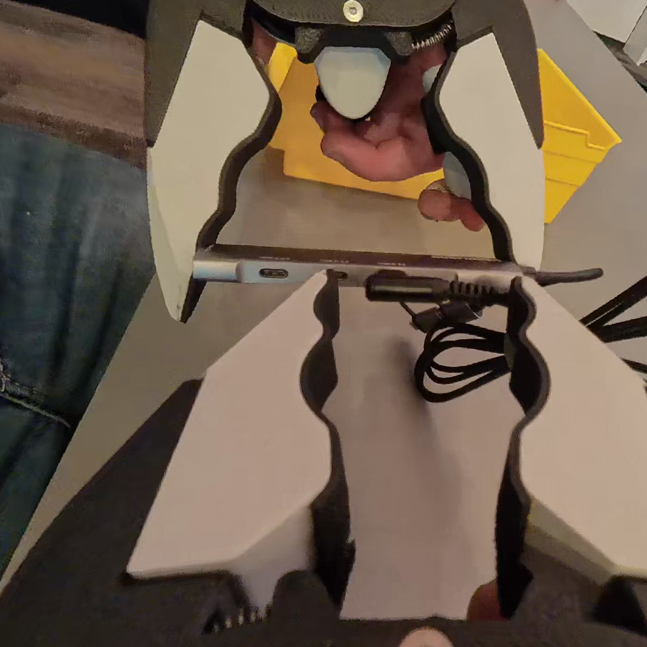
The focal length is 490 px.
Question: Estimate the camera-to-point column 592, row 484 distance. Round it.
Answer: Approx. 7 centimetres.

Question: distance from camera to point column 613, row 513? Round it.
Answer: Approx. 6 centimetres.

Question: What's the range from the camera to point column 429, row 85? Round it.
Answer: Approx. 17 centimetres.

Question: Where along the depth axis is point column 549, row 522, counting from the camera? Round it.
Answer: Approx. 6 centimetres.

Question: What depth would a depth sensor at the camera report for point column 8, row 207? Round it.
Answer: Approx. 34 centimetres.

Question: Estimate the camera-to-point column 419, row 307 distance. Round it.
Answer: Approx. 34 centimetres.

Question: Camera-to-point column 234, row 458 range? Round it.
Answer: Approx. 8 centimetres.

